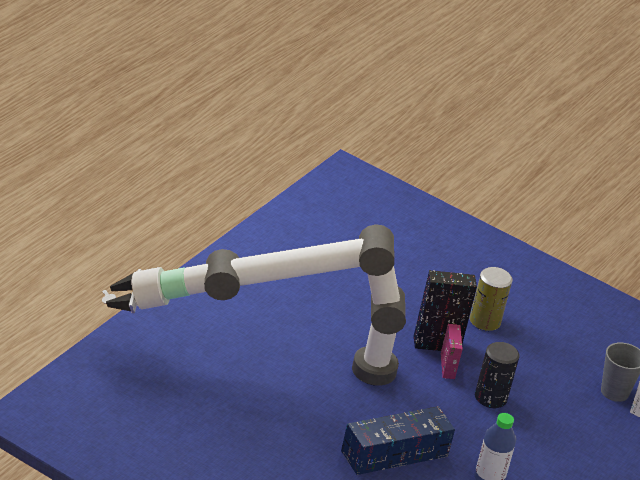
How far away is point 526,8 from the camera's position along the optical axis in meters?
7.601

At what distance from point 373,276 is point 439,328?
0.924 ft

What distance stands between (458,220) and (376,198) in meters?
0.186

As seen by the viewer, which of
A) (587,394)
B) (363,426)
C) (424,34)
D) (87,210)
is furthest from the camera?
(424,34)

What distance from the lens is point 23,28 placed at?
7.001m

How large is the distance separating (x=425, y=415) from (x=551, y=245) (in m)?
2.237

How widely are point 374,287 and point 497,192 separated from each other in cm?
234.4

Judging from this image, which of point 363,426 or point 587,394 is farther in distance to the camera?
point 587,394

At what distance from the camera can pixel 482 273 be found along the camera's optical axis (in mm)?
4674

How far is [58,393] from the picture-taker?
4353 mm

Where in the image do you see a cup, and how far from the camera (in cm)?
(620, 371), 454.9 cm

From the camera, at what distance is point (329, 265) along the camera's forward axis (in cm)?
436.5

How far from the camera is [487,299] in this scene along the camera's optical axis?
15.330ft

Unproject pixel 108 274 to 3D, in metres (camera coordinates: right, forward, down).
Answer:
(-0.560, 6.094, 0.091)

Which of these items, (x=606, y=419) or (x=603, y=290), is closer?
(x=606, y=419)

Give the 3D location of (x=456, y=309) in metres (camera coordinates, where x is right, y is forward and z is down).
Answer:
(0.272, 4.582, 0.138)

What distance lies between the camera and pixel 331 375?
452.7 centimetres

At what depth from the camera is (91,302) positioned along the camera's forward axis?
5.988 meters
